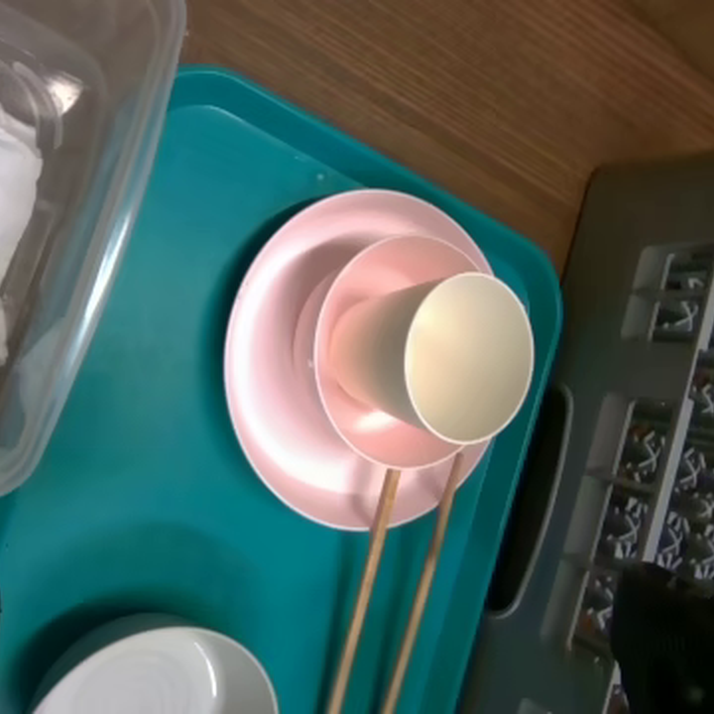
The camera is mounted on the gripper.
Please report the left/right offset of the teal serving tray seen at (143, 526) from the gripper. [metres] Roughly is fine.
Approximately 0.08 metres to the left.
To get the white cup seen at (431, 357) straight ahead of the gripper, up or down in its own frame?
Move down.
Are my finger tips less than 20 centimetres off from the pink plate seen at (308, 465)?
No
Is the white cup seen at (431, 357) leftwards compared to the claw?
No
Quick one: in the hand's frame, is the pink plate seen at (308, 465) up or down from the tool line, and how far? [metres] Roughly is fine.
It's 0.13 metres down in the gripper's frame.
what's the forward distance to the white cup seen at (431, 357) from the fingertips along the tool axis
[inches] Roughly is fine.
Still 7 inches.
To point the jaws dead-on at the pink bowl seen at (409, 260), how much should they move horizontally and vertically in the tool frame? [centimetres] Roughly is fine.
The gripper should go 5 centimetres to the right and 3 centimetres down.
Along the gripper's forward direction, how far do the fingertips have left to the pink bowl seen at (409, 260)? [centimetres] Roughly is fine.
Roughly 25 centimetres.
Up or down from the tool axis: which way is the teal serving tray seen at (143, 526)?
Go down.
